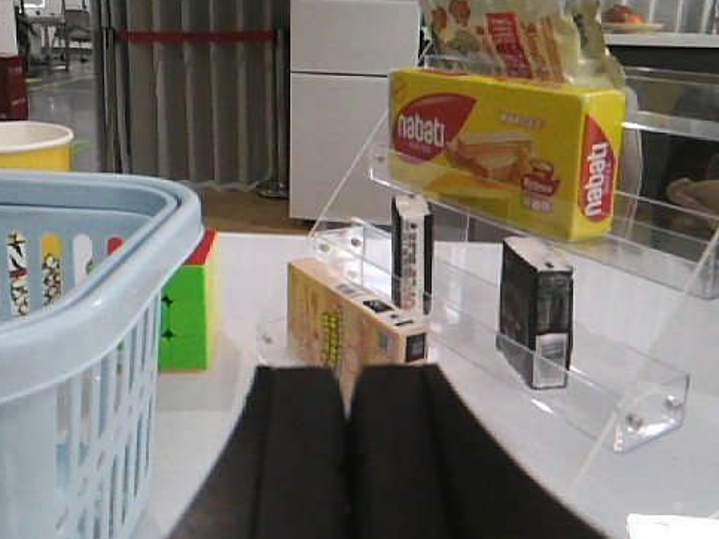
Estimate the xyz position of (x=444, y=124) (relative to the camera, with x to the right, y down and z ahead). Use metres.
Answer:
(0.062, -0.105, 0.529)

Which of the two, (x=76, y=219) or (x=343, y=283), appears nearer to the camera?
(x=76, y=219)

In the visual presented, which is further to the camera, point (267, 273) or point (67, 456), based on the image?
point (267, 273)

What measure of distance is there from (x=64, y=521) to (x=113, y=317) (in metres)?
0.09

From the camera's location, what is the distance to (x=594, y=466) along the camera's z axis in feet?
1.62

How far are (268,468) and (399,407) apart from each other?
0.077 ft

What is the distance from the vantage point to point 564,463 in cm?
49.4

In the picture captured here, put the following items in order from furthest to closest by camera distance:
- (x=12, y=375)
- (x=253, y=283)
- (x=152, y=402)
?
1. (x=253, y=283)
2. (x=152, y=402)
3. (x=12, y=375)

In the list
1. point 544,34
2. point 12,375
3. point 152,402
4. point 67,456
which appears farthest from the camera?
point 544,34

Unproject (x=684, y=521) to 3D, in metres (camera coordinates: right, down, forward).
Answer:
(0.188, 0.145, 0.446)

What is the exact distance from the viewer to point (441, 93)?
1.725 feet

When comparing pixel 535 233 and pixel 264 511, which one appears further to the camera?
pixel 535 233

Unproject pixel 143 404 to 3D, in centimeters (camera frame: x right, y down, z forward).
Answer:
(-11.3, 7.0, 38.6)

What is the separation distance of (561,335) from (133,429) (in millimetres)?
235

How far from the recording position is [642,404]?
0.38 meters

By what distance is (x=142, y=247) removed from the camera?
0.30 m

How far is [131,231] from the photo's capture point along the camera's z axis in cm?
40.3

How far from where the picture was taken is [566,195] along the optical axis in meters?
0.45

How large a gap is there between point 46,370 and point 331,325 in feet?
1.05

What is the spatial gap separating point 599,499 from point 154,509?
10.47 inches

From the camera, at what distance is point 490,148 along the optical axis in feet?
1.62

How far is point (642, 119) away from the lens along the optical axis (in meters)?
0.46

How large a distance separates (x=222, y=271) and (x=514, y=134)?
0.42 meters
